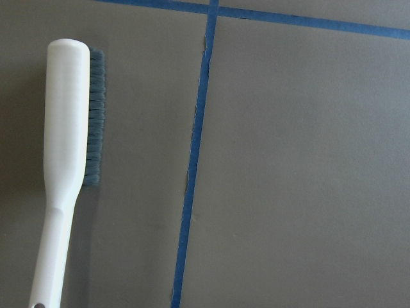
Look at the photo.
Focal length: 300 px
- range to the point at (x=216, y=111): 0.326m
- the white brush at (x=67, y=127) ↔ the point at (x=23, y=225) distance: 0.142m
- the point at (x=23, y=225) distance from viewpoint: 0.335m
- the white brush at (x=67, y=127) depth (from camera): 0.278m
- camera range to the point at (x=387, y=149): 0.328m
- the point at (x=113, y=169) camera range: 0.330m
